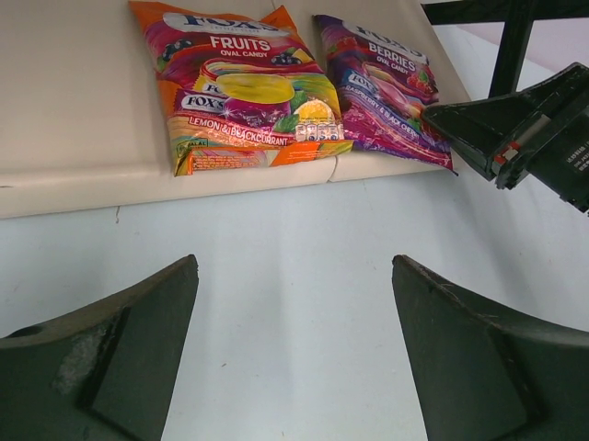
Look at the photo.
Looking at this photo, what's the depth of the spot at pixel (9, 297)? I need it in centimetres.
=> about 19 cm
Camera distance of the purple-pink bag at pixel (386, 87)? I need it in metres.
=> about 0.32 m
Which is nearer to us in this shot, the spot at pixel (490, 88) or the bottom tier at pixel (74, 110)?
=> the bottom tier at pixel (74, 110)
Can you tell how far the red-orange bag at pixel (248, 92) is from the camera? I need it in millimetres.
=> about 239 mm
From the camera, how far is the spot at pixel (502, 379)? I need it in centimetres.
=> about 7 cm
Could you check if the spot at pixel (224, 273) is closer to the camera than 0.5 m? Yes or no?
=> yes
